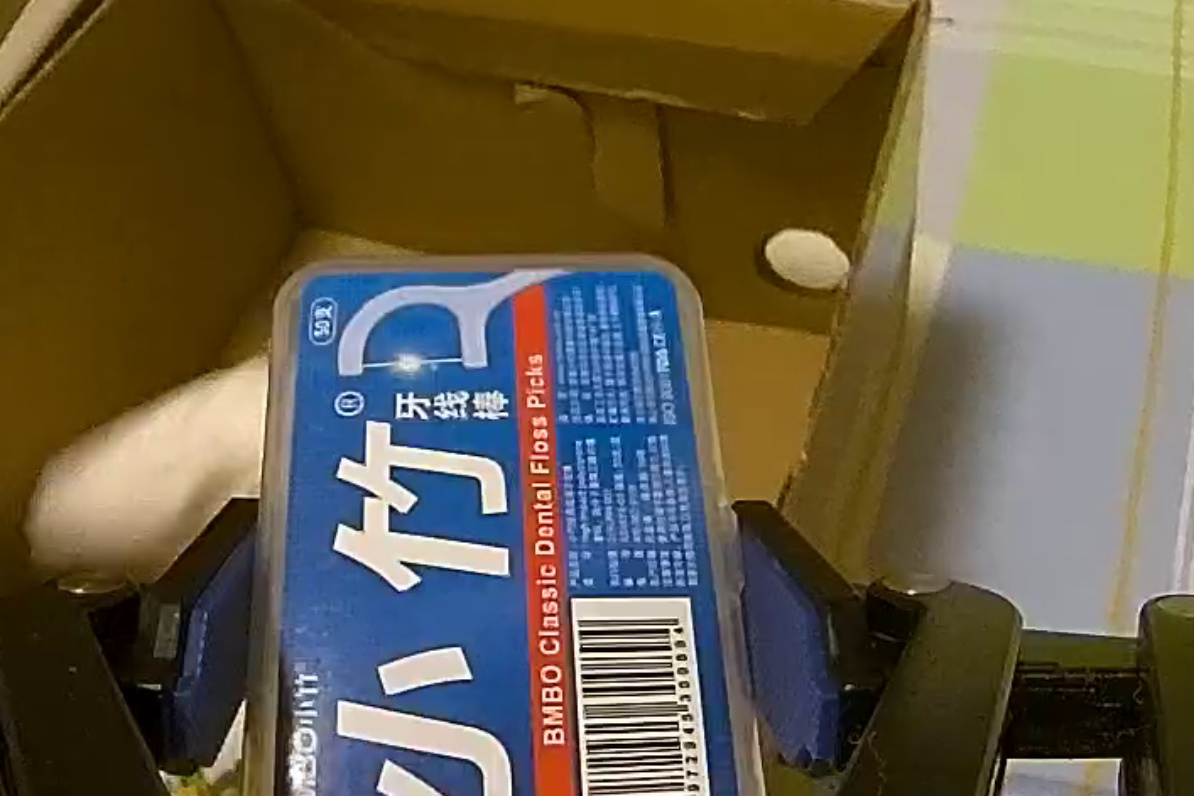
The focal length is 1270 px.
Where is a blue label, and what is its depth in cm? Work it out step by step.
Location: (497, 570)
Edges: (281, 564), (715, 564)
Apparent size = 715 − 281 = 434 px
Actual size ≈ 4.3 cm
Depth = focal length × actual size ÷ apparent size = 1270 × 4.3 ÷ 434 = 12.6 cm
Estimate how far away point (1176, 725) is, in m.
0.069
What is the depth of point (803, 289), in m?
0.363
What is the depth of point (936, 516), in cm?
32.5
